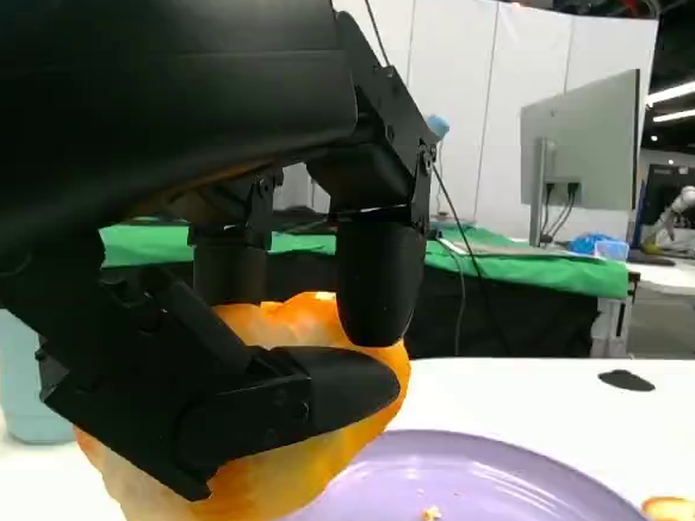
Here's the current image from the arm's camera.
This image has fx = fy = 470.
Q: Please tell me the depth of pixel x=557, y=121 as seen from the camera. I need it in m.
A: 1.416 meters
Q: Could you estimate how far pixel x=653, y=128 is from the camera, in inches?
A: 195.9 inches
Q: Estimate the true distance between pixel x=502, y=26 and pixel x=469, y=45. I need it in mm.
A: 181 millimeters
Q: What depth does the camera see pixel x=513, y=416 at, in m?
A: 0.415 meters
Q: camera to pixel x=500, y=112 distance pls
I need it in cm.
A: 216.9 centimeters
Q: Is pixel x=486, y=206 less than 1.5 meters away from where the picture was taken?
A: No
